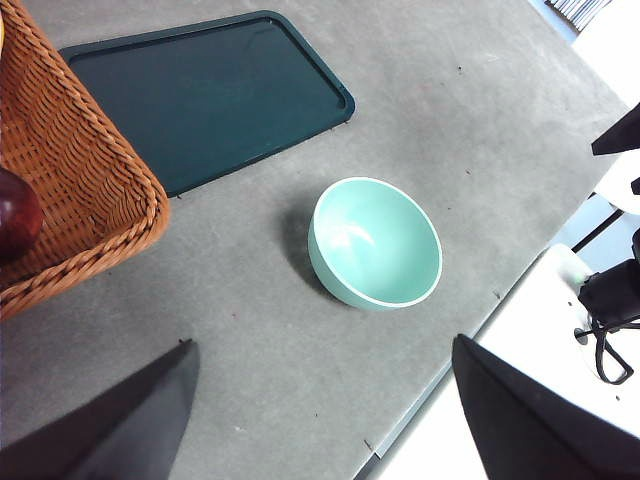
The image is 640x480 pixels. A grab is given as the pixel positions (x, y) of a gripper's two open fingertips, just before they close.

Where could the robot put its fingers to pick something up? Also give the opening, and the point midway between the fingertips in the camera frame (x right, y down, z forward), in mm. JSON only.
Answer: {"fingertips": [[366, 271], [430, 325]], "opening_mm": 71, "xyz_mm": [60, 49, 382]}

